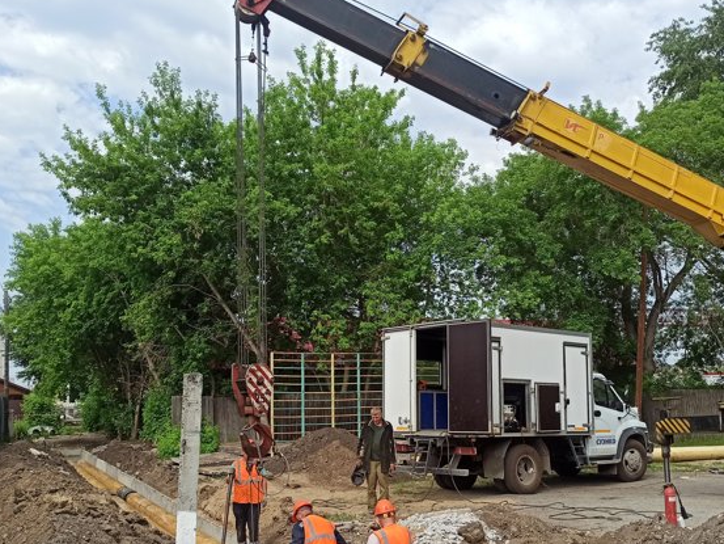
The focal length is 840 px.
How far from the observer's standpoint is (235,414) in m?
26.5

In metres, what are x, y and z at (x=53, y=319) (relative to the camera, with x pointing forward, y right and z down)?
(36.18, -13.24, 2.02)

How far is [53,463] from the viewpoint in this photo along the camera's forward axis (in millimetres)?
23273

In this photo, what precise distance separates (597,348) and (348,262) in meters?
8.97

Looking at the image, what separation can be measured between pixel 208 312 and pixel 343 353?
199 inches

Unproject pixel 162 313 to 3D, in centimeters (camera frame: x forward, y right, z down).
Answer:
(2717, -641, 135)

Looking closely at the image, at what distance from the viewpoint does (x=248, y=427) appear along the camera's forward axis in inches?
411

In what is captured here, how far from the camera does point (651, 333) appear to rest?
28.3 metres

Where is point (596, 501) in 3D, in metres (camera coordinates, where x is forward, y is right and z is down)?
(15.20, 4.22, 4.12)

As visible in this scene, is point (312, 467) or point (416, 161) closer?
point (312, 467)

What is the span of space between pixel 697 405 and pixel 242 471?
26.0 m

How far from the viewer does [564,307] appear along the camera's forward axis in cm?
2665

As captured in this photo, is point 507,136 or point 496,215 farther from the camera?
point 496,215

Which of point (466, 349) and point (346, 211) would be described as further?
point (346, 211)

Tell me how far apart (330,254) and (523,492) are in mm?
12636

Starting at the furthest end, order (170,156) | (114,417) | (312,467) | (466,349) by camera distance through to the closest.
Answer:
(114,417) → (170,156) → (312,467) → (466,349)

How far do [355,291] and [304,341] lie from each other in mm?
2281

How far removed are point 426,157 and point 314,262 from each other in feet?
18.1

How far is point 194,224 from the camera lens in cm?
2525

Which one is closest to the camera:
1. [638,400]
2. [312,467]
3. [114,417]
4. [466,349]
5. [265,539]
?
[265,539]

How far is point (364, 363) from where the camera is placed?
1041 inches

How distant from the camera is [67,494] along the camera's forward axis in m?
13.2

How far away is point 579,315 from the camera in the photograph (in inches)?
1031
